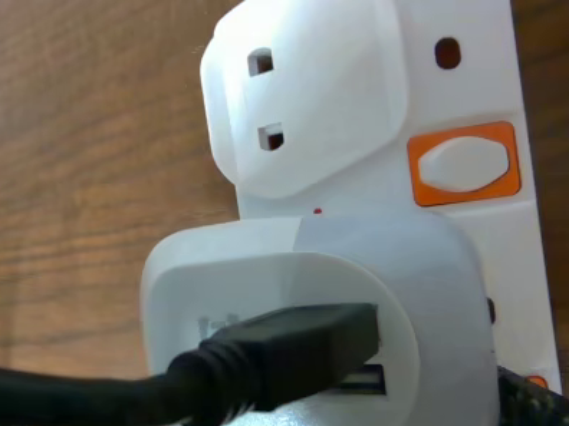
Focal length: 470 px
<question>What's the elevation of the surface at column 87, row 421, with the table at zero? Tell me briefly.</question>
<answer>Its height is 10.5 cm.</answer>
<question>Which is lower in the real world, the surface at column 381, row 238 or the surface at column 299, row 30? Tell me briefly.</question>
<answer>It's the surface at column 299, row 30.</answer>
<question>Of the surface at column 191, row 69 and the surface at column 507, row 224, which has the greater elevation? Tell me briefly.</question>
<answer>It's the surface at column 507, row 224.</answer>
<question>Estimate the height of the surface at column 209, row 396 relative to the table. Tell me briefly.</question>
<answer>Its height is 9.6 cm.</answer>
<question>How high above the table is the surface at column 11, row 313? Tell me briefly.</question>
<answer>Its height is 0.0 cm.</answer>
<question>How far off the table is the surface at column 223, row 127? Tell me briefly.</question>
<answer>Its height is 3.0 cm.</answer>
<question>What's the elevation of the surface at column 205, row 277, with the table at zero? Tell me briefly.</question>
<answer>Its height is 5.8 cm.</answer>
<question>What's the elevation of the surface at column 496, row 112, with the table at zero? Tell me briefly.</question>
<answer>Its height is 2.1 cm.</answer>
